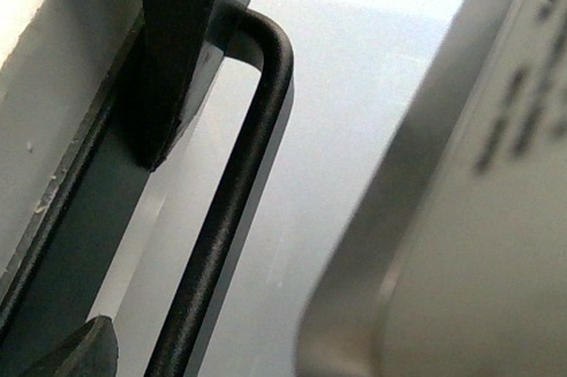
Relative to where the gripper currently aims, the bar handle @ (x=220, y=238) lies 19 millimeters to the left and 17 millimeters up.
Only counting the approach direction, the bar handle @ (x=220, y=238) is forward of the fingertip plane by 7 millimeters.
